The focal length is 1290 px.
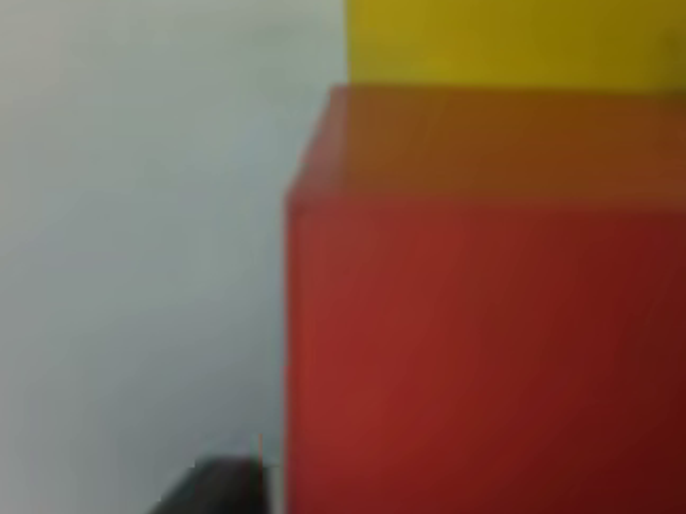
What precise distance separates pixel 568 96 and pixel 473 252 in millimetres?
41

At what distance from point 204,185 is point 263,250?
0.040 feet

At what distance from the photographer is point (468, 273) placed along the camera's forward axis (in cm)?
9.8

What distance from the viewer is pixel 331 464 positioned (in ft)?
0.34

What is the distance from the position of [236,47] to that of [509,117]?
0.06 metres

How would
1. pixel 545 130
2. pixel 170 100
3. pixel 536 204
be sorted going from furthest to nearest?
pixel 170 100 > pixel 545 130 > pixel 536 204

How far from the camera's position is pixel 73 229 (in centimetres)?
18.3

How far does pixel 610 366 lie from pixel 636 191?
0.01 m

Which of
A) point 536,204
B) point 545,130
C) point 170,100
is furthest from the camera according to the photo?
point 170,100

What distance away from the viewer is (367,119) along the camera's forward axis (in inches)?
4.73

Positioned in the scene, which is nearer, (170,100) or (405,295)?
(405,295)

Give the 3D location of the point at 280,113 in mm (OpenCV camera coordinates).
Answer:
(-8, -20, 176)

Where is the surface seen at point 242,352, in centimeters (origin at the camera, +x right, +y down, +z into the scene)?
(-1.4, 1.3, 18.7)

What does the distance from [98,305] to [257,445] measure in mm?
30

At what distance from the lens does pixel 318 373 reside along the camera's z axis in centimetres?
10.2

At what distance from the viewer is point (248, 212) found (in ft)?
0.59

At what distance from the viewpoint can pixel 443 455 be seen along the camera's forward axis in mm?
103

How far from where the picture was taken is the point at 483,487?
0.10 metres

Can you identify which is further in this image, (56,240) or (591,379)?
(56,240)

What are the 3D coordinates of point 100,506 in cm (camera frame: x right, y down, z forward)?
(-3.5, 3.6, 19.4)

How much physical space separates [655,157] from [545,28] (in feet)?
0.10

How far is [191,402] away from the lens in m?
0.19
